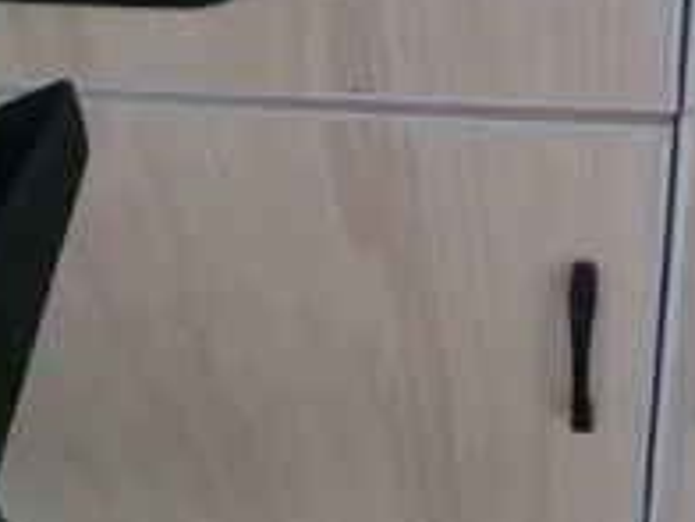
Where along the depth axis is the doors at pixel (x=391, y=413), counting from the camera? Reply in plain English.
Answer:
In this image, the depth of the doors at pixel (x=391, y=413) is roughly 25.3 inches.
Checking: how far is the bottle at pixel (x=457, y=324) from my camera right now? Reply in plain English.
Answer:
I'd need a view that shows the bottle, and this one doesn't.
